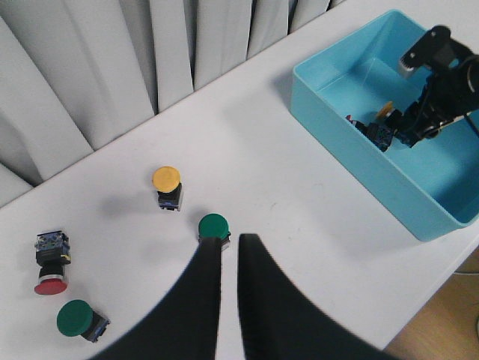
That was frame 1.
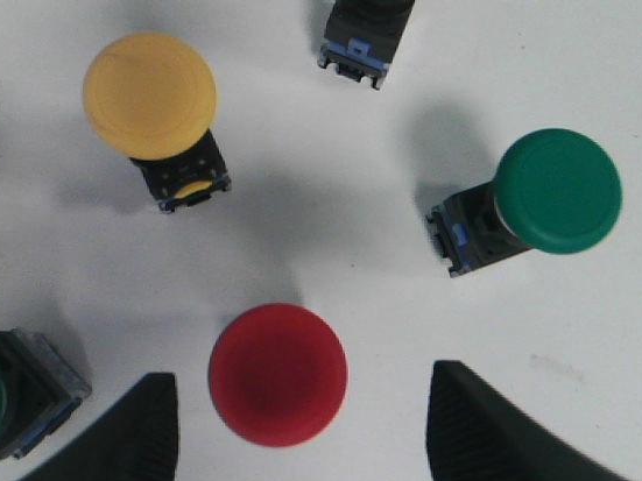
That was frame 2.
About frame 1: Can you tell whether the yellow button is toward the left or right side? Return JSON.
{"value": "left"}
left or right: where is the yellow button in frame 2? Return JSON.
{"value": "left"}
